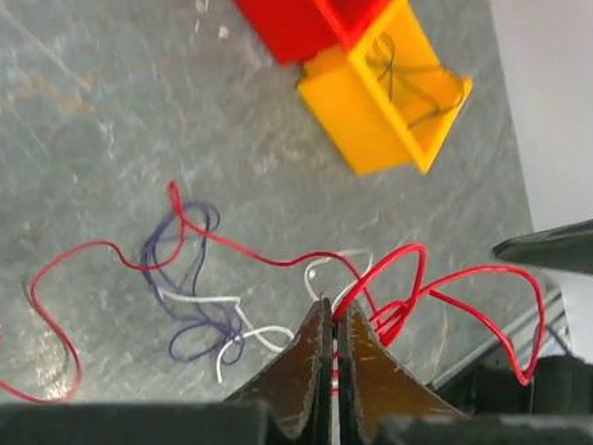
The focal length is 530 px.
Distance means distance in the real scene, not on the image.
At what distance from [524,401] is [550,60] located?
483 millimetres

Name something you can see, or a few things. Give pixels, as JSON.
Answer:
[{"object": "red cable", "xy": [391, 279]}]

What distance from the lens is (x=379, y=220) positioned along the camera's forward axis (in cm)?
51.3

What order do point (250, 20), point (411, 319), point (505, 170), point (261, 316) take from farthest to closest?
point (505, 170), point (411, 319), point (250, 20), point (261, 316)

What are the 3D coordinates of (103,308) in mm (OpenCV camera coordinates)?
(-116, 52, 325)

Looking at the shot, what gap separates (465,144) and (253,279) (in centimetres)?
37.3

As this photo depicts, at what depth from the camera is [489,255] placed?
0.652 meters

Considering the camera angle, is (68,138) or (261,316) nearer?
(68,138)

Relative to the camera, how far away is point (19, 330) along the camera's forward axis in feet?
0.962

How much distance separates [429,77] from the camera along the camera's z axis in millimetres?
536

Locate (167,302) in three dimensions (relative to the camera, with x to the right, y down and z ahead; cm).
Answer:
(-8.4, 5.3, 35.3)

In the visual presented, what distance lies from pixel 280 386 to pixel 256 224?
32.9 cm

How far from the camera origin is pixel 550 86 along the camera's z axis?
73.0 centimetres

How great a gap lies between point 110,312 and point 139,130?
11.9cm

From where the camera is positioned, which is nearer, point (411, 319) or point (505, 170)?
point (411, 319)

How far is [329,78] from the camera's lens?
0.426 m

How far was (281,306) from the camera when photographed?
0.416 m

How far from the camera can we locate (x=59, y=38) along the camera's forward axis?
33.0 cm
